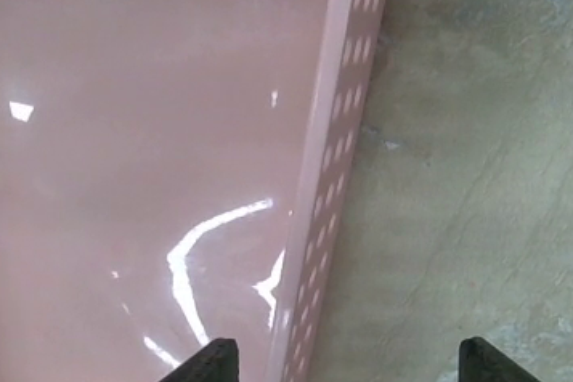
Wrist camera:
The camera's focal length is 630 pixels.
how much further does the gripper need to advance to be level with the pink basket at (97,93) around 13.4 centimetres
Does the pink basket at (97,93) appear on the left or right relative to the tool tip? left
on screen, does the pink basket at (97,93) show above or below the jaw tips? above
